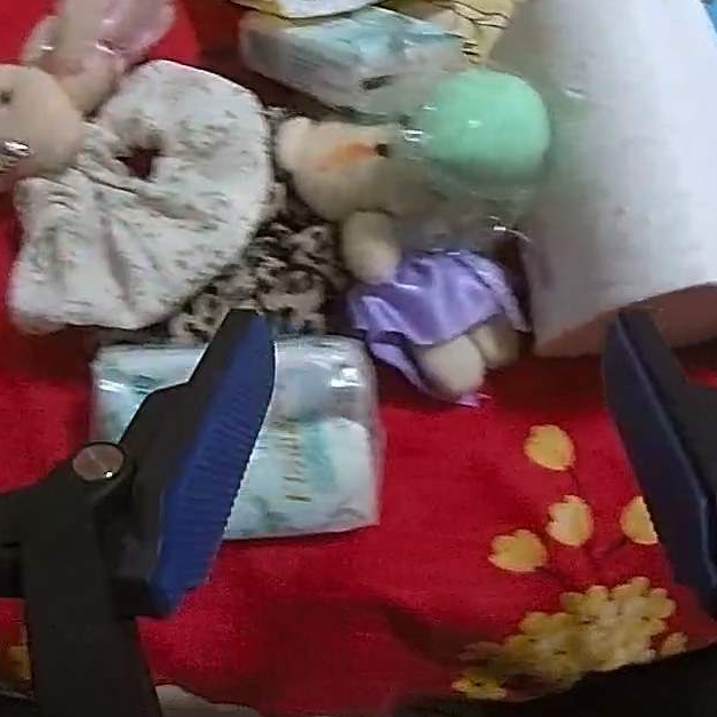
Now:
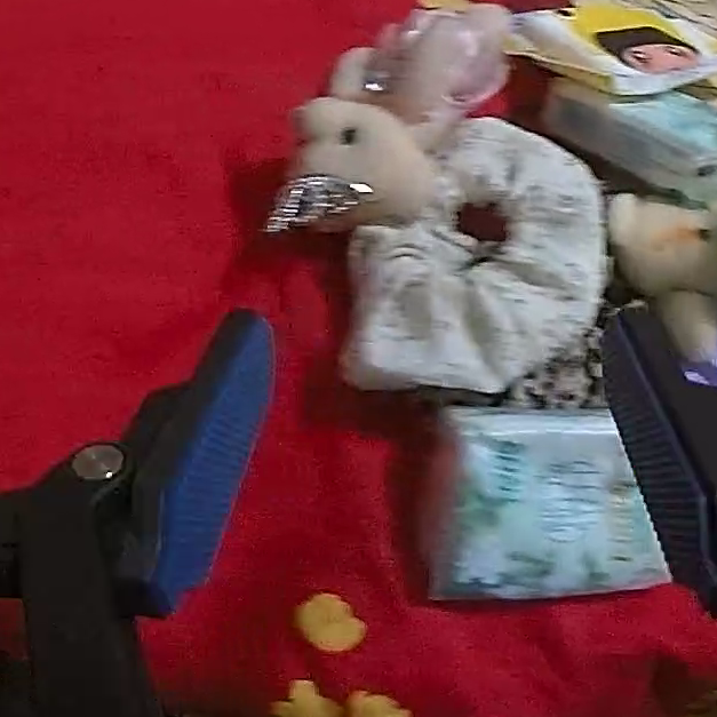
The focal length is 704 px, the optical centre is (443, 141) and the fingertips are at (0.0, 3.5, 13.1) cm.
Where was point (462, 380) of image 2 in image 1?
[94, 317]
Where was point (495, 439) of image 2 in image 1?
[128, 374]
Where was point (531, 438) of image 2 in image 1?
[165, 371]
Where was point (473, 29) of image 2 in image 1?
out of view
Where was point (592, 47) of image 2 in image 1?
out of view
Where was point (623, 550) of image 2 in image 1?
[300, 489]
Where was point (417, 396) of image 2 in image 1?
[86, 338]
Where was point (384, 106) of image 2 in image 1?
[41, 65]
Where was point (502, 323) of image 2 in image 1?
[136, 258]
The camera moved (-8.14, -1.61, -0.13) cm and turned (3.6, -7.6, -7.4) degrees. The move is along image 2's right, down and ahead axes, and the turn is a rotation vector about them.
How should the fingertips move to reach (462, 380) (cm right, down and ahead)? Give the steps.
Same point in image 1: (94, 317)
Lens distortion: too large to triangulate
Depth ≈ 17.6 cm
Right of the camera ≈ 0.5 cm
Down from the camera ≈ 6.2 cm
Offset = (right, down, depth) − fingertips = (0.5, 6.2, 17.6) − (0.0, 3.5, 13.1) = (0.5, 2.7, 4.5) cm
Between the fingers? no
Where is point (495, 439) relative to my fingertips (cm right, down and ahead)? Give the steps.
Same point in image 1: (128, 374)
Lens distortion: too large to triangulate
Depth ≈ 17.1 cm
Right of the camera ≈ 1.3 cm
Down from the camera ≈ 7.7 cm
Offset = (right, down, depth) − fingertips = (1.3, 7.7, 17.1) − (0.0, 3.5, 13.1) = (1.3, 4.2, 4.0) cm
Between the fingers? no
